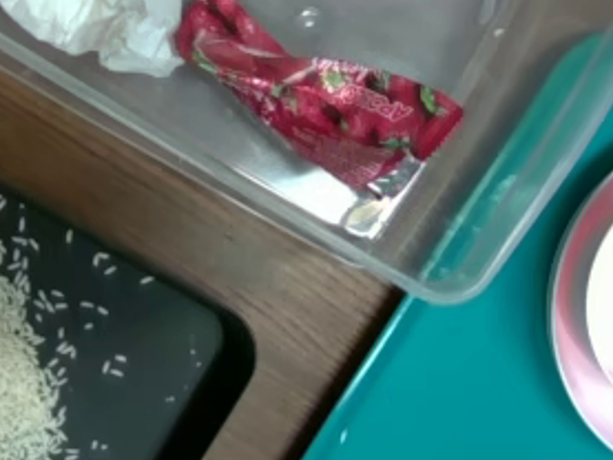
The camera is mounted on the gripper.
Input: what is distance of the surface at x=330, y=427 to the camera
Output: 0.372 m
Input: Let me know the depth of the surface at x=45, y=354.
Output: 0.340 m
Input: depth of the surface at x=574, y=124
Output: 0.289 m
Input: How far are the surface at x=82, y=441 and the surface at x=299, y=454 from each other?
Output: 0.112 m
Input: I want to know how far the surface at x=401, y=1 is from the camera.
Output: 0.368 m
